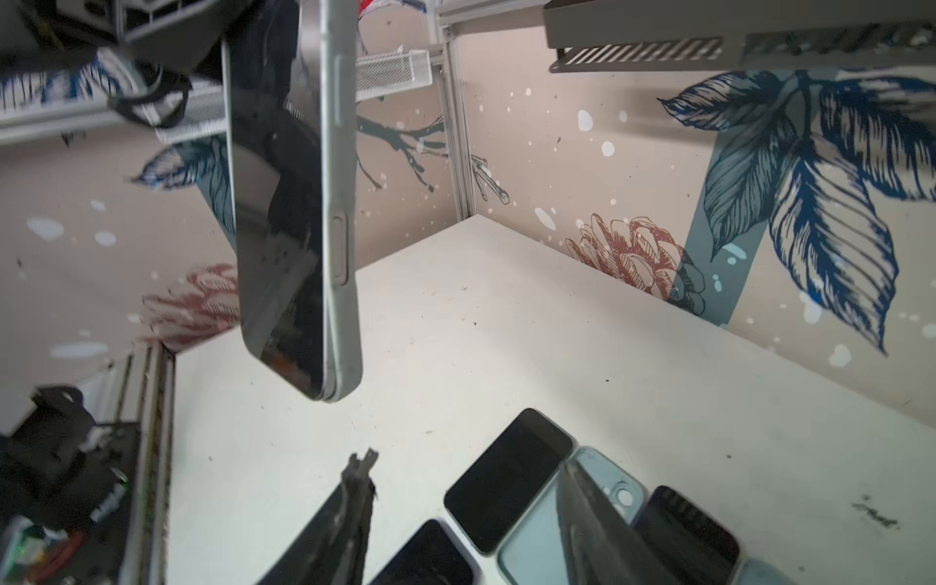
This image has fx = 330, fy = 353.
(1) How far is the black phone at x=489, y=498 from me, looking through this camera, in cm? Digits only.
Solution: 34.2
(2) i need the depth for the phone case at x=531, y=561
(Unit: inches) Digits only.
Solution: 11.9
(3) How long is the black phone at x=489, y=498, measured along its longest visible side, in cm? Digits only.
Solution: 14.4
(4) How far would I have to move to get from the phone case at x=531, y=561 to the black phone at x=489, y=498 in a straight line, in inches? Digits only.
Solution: 2.4
